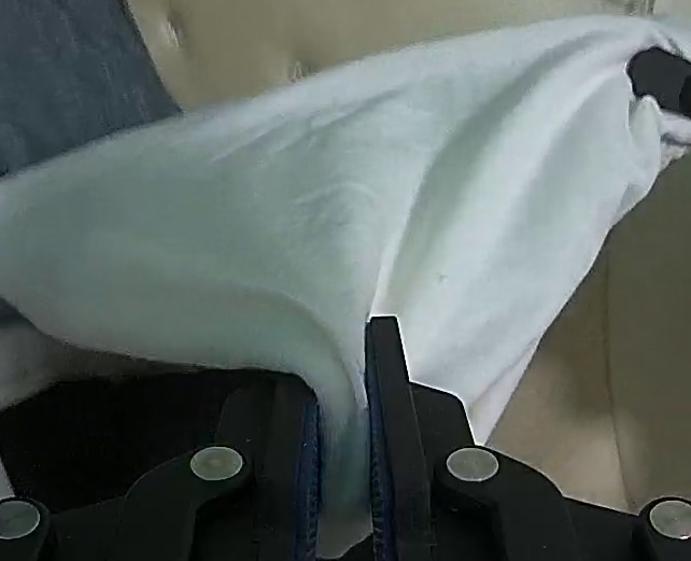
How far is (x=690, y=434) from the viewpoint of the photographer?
487mm

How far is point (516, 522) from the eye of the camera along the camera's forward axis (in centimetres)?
7.7

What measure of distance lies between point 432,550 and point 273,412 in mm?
36

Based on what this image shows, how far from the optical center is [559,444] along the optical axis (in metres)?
0.541

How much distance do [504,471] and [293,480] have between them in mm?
29

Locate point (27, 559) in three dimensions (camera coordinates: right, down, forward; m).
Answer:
(-0.038, 0.036, 0.069)

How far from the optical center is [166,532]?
0.077m

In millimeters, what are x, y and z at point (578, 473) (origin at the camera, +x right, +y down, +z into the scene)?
(202, 177, 546)

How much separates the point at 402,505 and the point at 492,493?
0.012 metres

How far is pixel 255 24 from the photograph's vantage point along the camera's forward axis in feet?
1.805

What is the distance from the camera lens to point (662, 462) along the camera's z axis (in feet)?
1.677

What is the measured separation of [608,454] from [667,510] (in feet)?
1.660

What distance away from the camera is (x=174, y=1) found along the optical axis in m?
0.597

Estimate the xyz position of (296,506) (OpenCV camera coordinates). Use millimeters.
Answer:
(-6, 31, 87)

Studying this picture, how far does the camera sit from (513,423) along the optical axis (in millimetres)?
551

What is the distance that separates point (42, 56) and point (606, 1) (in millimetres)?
499

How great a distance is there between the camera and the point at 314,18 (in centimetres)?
51.1
